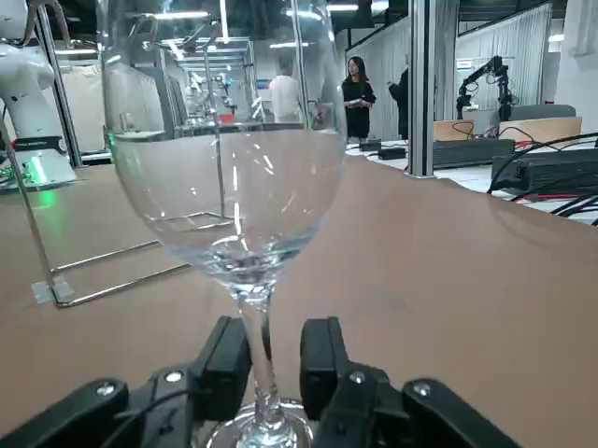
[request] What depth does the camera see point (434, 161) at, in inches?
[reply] Looks like 36.4 inches.
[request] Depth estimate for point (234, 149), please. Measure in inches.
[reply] The depth is 4.0 inches.
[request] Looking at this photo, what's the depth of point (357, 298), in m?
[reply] Close to 0.309 metres.
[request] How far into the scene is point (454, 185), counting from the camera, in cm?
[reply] 68.4 centimetres from the camera.
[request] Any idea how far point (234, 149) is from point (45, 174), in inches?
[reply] 47.0 inches
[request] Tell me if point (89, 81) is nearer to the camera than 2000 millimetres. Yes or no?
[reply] No.
